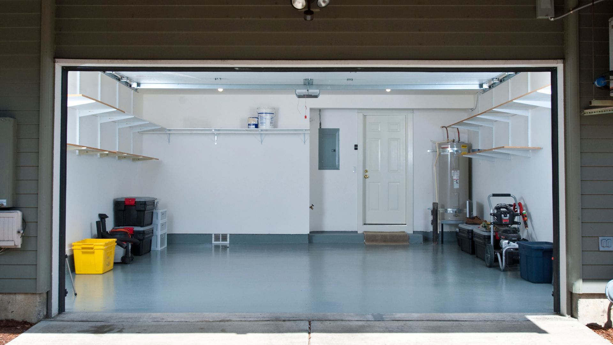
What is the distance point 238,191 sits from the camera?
7.98 m

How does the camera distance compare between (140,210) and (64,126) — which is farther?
(140,210)

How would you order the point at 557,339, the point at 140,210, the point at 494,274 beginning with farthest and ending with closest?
the point at 140,210 > the point at 494,274 > the point at 557,339

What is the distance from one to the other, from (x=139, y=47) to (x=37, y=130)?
997mm

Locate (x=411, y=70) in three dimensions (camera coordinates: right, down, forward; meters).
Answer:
(0.85, -0.82, 3.63)

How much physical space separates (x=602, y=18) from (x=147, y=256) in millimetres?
6051

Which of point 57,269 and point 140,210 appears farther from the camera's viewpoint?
point 140,210

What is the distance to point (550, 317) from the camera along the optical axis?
11.4ft

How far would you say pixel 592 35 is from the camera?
3.46 meters

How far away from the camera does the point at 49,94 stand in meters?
3.43

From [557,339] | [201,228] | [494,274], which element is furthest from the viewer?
[201,228]

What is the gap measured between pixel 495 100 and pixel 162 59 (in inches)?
210

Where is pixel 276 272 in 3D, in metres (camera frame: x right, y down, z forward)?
(-0.37, 1.22, 5.48)

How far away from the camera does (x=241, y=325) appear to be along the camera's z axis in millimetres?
3350

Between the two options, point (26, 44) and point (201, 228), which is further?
point (201, 228)

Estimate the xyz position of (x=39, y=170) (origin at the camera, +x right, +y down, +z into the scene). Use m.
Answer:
(-2.03, -0.02, 3.40)

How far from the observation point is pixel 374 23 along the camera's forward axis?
3.52 metres

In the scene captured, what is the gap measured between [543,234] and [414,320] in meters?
3.05

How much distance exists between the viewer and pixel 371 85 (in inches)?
263

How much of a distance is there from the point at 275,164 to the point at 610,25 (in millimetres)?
5510

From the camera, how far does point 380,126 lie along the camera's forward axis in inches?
334

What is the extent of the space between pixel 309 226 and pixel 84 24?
18.3 feet

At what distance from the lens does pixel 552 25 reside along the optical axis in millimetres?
3482
